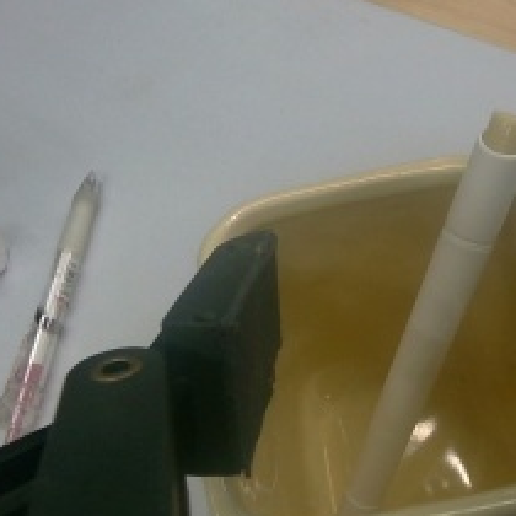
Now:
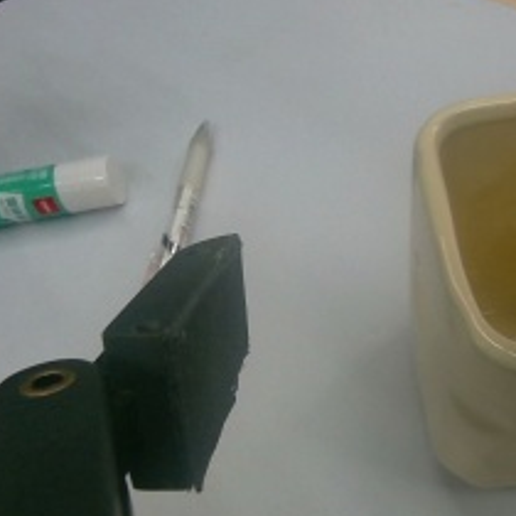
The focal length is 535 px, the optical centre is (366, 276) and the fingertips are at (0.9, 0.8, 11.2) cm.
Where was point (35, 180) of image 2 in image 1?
out of view
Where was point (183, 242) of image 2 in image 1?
[62, 314]
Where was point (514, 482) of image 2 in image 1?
out of view
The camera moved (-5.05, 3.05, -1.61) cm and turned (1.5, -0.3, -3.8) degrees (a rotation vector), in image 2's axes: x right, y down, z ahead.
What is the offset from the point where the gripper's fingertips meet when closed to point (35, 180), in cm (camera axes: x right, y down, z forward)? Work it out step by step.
In image 1: out of view, so can't triangulate
Depth: about 25.6 cm
Right of the camera: about -16.0 cm
Down from the camera: about -4.7 cm
Offset = (right, down, depth) - fingertips = (-16.0, -4.7, 25.6) - (0.9, 0.8, 11.2) = (-16.9, -5.5, 14.4) cm
Would closing now pinch that exact spot? no
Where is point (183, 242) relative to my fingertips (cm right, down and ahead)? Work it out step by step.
In image 1: (62, 314)
Lens distortion: small
Corrected for the turn = (62, 314) rotated by (-1.5, 0.3, 3.8) degrees = (63, 308)
Shift in x = 63 - 183 = -120 px
Pixels from centre = 63 - 366 = -303 px
Depth = (focal length * move right - pixels from centre * move ahead) / shift = (535 * (-5.05) - (-303) * (-1.61)) / (-120) = (-2701.75 - 487.83) / (-120) = -3189.58 / (-120) = 26.6 cm
Right of the camera = (x - centre x) * depth / focal length = (183 - 366) * 26.6 / 535 = -9.1 cm
Down from the camera = (y - centre y) * depth / focal length = (242 - 276) * 26.6 / 535 = -1.7 cm
Offset = (right, down, depth) - fingertips = (-9.1, -1.7, 26.6) - (0.9, 0.8, 11.2) = (-10.0, -2.5, 15.4) cm
Would closing now pinch that exact spot? no
